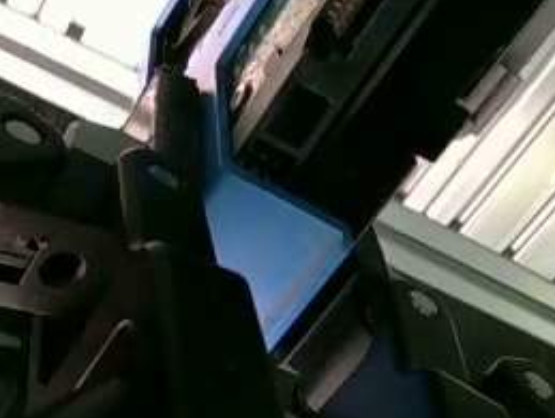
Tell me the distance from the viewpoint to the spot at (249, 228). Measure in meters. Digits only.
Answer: 0.136
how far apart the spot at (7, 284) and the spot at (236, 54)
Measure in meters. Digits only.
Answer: 0.072
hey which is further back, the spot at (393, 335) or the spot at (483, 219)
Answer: spot at (483, 219)
